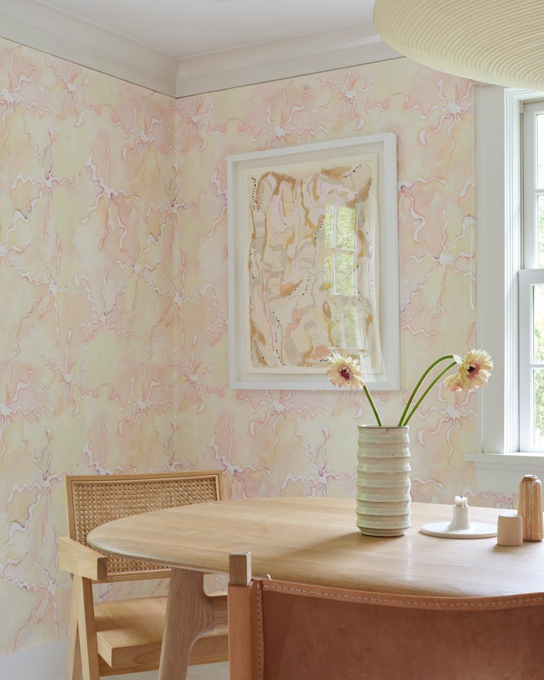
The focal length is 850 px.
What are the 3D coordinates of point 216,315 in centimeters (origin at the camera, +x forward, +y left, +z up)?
(380, 25, 11)

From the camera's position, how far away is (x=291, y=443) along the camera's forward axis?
141 inches

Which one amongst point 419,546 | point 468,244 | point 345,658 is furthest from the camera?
point 468,244

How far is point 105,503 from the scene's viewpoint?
273cm

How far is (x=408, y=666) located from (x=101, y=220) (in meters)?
2.70

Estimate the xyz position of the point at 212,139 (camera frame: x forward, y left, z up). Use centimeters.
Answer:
(385, 27, 90)

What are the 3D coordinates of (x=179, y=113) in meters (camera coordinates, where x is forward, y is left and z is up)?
(3.95, 0.43, 1.04)

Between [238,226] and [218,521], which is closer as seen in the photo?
[218,521]

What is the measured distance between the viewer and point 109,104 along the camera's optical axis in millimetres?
3593

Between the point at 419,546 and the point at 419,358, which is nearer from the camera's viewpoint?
the point at 419,546

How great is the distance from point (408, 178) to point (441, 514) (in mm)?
1533

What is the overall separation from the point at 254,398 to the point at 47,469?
926mm

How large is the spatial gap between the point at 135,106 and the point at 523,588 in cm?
283

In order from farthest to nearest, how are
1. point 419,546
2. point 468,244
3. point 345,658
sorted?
point 468,244 > point 419,546 > point 345,658

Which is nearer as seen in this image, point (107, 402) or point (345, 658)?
point (345, 658)

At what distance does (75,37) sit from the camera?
3.40 m

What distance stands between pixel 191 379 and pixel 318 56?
1492mm

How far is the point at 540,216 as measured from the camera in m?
3.25

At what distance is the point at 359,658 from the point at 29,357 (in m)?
2.30

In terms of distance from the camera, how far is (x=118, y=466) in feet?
11.8

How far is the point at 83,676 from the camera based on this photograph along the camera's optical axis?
2.42 m

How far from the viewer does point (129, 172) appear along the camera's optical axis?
3.69 metres

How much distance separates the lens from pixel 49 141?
130 inches
